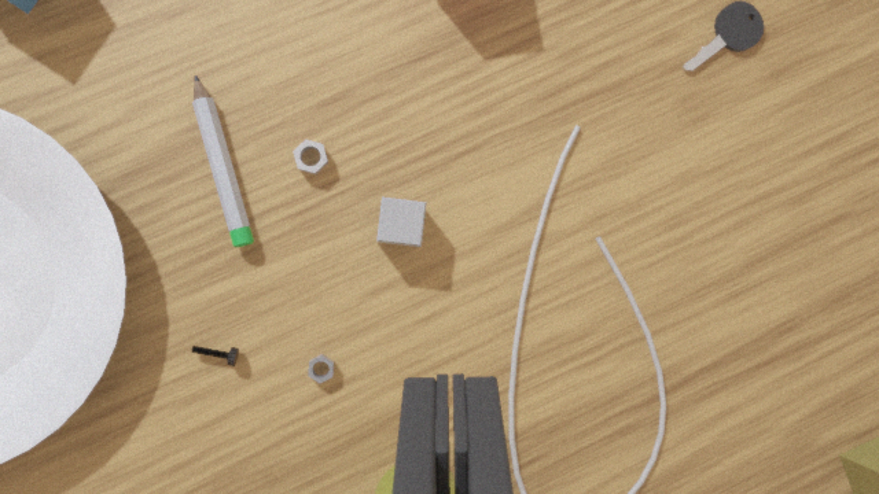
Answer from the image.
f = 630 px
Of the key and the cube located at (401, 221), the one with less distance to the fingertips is the cube.
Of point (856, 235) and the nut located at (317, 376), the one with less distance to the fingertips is the nut located at (317, 376).
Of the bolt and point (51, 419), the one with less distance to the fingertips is the bolt.
